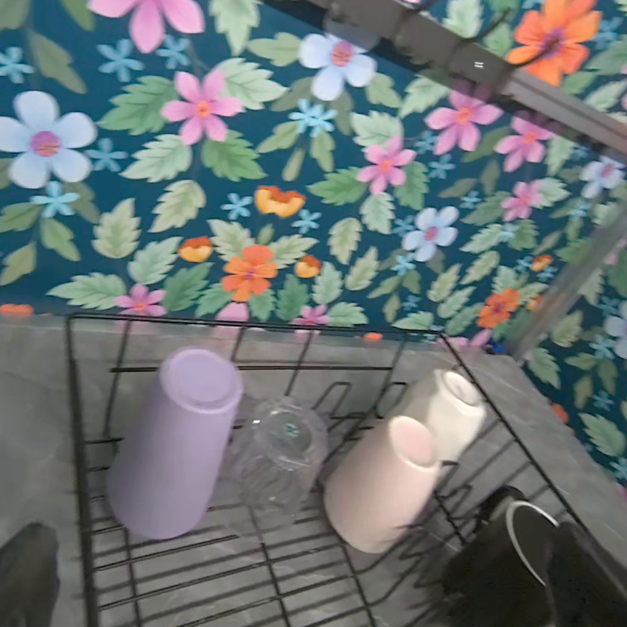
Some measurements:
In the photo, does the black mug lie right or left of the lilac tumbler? right
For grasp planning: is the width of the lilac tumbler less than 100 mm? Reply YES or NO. YES
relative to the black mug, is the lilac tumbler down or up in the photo up
